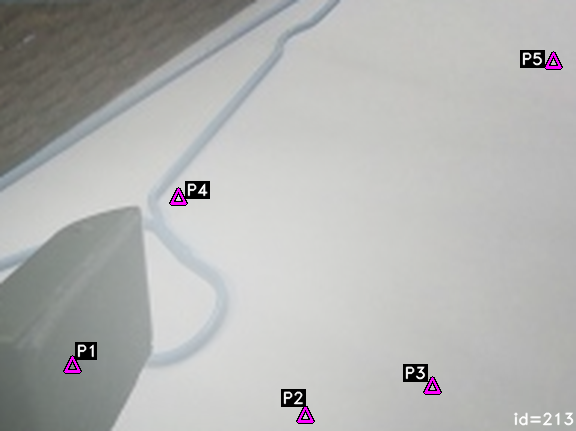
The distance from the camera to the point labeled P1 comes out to 7.5 cm.
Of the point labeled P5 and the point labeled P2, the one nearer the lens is the point labeled P2.
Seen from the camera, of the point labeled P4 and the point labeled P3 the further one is the point labeled P4.
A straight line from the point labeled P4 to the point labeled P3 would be 16.8 cm long.
